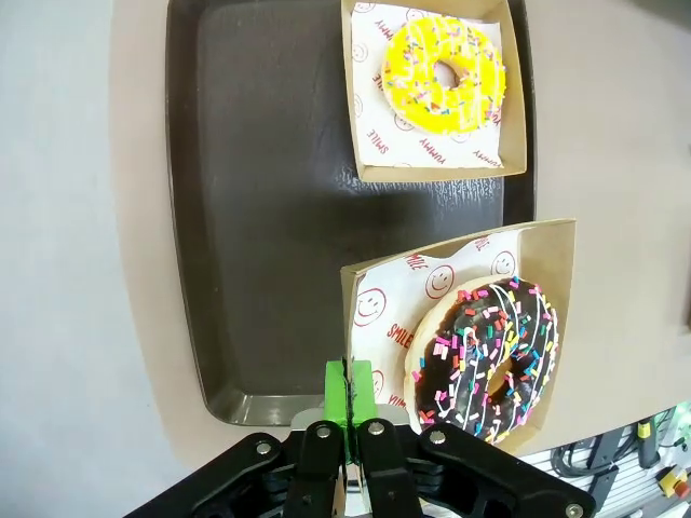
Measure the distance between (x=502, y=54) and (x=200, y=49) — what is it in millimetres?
241

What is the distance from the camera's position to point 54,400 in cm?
35.9

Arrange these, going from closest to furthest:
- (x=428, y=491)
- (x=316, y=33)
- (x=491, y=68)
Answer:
(x=428, y=491), (x=491, y=68), (x=316, y=33)

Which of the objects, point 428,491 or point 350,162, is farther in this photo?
point 350,162

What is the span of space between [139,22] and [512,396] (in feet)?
1.291

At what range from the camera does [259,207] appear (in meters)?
0.306

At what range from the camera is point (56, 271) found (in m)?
0.318

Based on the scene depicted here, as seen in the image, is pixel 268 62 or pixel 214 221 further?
pixel 214 221

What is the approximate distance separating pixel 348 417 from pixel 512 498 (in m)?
0.055

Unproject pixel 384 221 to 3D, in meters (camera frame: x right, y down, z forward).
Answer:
(0.032, -0.034, 0.311)

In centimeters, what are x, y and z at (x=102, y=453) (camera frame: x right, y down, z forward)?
(-30.3, 23.7, 38.1)

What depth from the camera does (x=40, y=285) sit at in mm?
322

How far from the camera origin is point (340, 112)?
0.947ft

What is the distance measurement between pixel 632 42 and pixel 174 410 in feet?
2.002

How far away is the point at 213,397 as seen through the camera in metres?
0.330

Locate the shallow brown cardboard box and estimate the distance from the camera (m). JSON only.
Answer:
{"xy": [544, 250], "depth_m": 0.185}

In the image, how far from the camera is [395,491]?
0.244 feet

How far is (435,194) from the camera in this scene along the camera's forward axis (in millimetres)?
307
